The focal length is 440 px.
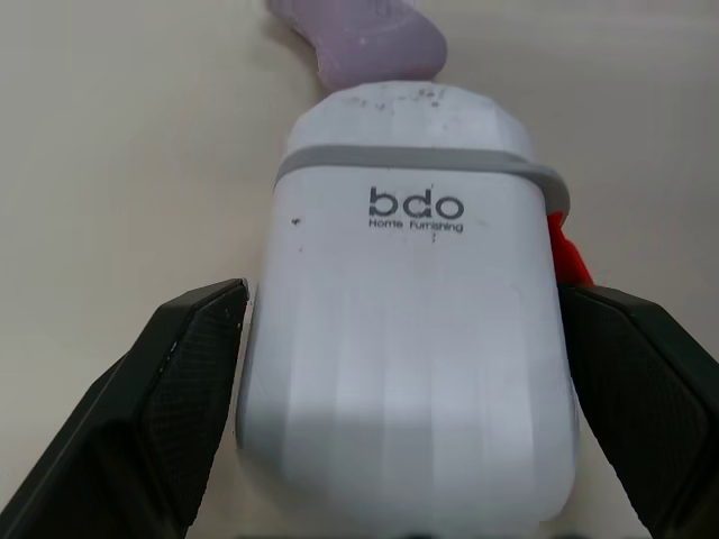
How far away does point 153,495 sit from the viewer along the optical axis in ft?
0.204

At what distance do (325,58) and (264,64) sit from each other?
0.030 meters

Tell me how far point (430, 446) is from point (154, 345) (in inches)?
1.81

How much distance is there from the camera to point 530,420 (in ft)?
0.238

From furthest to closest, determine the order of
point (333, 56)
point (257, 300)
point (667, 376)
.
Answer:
point (333, 56) → point (257, 300) → point (667, 376)

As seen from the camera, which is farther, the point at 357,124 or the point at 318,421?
the point at 357,124

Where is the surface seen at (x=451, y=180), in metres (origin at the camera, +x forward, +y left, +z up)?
(0.096, -0.020, 0.019)

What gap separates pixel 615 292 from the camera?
8.1cm

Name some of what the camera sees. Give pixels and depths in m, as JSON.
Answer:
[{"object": "red latch", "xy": [570, 262], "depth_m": 0.100}]

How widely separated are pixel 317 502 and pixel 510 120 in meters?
0.094

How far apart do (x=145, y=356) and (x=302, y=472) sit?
0.030 metres

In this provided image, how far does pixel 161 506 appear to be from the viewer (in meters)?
0.064

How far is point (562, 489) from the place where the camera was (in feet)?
0.230

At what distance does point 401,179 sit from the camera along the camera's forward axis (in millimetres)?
96

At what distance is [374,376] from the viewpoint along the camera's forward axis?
7.5 centimetres

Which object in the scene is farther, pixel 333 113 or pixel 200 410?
pixel 333 113

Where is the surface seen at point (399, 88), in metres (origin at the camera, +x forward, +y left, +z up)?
(0.114, -0.010, 0.047)

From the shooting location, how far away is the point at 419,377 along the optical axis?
7.5 cm
